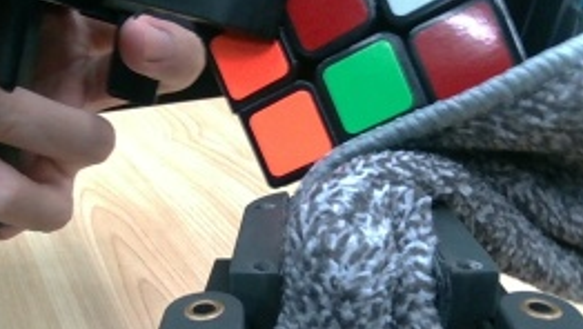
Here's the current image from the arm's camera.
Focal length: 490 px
What's the camera's distance to the spot at pixel x=468, y=283?
Answer: ~3 inches
What's the distance from my viewpoint to the grey cloth located at x=501, y=181?
Answer: ~3 inches
Could you estimate how far the spot at pixel x=399, y=116 is from the camera?
Answer: ~3 inches
What's the depth of the spot at pixel x=308, y=172 in this frame?
Answer: ~4 inches
Work out how far the spot at pixel x=417, y=298 is from the camera's viewpoint.
Answer: ~3 inches
What's the range from the camera to the spot at pixel x=303, y=1?
Answer: ~4 inches
Has the spot at pixel x=119, y=205 got more than 7 inches of space between it and the camera? True or false?
Answer: true
Compute the depth of the spot at pixel x=283, y=310 in camera coordinates.
Answer: ~3 inches
